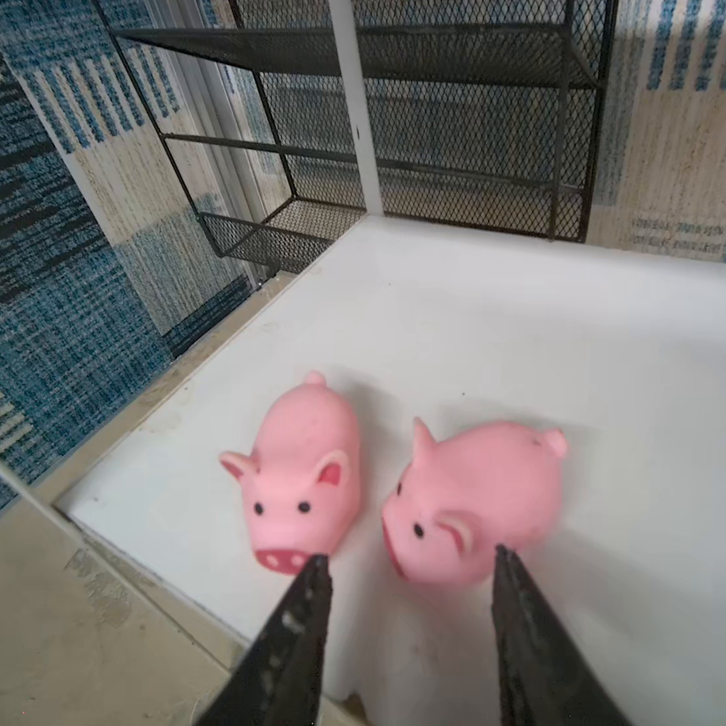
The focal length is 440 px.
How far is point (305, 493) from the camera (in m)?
0.107
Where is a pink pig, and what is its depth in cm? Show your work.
Position in the image: (299, 469)
Edge pixels: (257, 434), (347, 527)
Apparent span = √((347 − 257)² + (527 − 434)²) = 129 px
Actual span ≈ 3.3 cm
Depth = focal length × actual span ÷ apparent span = 440 × 3.3 ÷ 129 = 11.3 cm
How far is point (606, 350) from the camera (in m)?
0.162
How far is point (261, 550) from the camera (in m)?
0.108
